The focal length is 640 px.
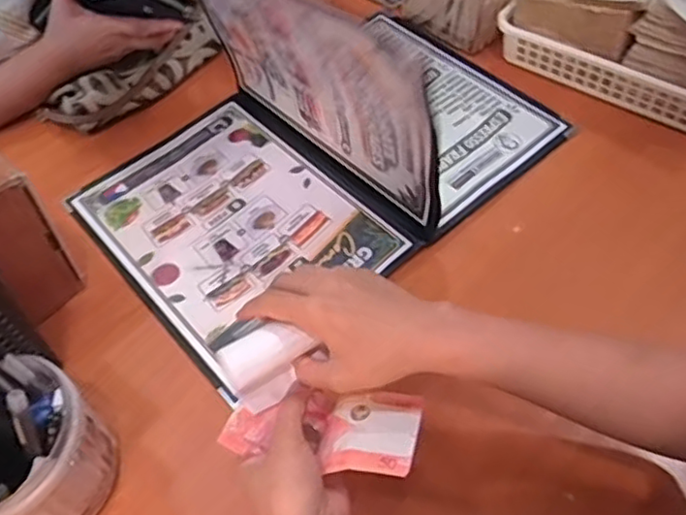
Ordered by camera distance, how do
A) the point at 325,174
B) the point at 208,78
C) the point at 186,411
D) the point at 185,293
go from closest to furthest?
1. the point at 186,411
2. the point at 185,293
3. the point at 325,174
4. the point at 208,78

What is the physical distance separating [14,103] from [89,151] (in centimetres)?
10.3

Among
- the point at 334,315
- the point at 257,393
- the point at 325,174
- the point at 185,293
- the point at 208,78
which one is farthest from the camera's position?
the point at 208,78

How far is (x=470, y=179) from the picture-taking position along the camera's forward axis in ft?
2.120

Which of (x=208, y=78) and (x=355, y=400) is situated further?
(x=208, y=78)

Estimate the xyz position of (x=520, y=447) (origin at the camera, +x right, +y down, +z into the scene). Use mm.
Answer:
(139, 148, 503)

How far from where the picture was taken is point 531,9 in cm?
70.6

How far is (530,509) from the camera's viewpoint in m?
0.485

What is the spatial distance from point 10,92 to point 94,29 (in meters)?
0.122

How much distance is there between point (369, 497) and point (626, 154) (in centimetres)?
44.0

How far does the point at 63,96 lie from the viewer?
73.9 centimetres

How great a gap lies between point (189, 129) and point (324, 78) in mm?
227

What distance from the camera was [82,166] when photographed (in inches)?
27.78

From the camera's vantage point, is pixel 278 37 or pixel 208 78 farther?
pixel 208 78

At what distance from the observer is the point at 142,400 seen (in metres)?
0.549

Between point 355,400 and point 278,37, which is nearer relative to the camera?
point 355,400

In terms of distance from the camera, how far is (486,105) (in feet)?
2.374

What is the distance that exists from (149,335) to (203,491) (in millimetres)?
153

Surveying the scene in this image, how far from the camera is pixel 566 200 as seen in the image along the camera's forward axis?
64.9 cm

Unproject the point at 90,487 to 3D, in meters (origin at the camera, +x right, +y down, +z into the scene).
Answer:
(-0.186, 0.169, 0.479)

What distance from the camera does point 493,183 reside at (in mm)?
650

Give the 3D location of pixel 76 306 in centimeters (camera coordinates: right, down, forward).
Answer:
(-24.8, 4.6, 59.8)

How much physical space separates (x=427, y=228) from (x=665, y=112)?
12.01 inches
